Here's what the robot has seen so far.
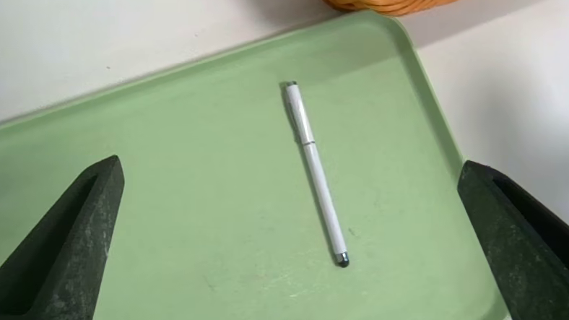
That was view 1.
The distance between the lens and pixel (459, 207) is 38.2 cm.
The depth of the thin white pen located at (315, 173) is 33.8 cm.
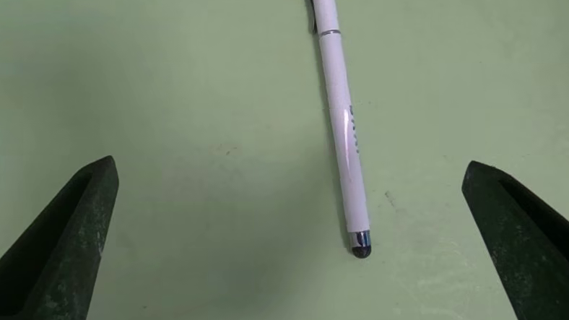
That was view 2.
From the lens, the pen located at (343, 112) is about 19.2 cm away.
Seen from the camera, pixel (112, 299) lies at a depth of 18.8 cm.
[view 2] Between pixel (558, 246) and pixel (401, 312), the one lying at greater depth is pixel (401, 312).
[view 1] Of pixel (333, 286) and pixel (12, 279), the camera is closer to pixel (12, 279).
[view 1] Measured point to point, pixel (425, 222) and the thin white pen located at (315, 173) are 10.0 cm apart.
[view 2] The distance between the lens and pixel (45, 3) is 20.2 cm.
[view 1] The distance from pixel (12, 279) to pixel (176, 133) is 24.5 cm.
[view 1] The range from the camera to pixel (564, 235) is 9.4 cm.
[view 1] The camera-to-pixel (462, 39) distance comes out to 42.0 cm.
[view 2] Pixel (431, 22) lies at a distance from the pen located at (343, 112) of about 5.6 cm.
